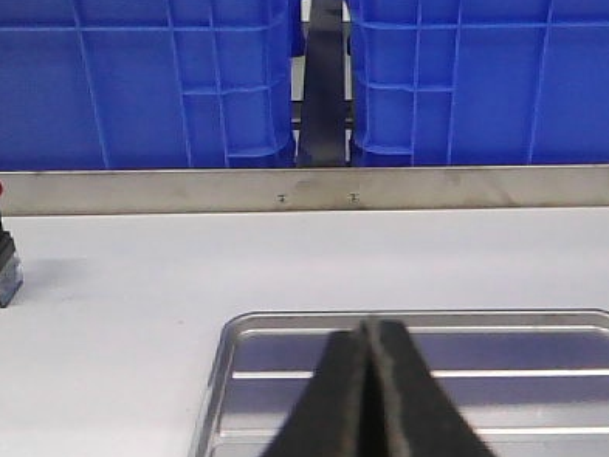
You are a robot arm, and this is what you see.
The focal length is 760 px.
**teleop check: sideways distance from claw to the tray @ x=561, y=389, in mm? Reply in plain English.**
To line the gripper up with the tray @ x=561, y=389, it needs to move 105 millimeters right.

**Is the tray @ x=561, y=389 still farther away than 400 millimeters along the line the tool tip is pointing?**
no

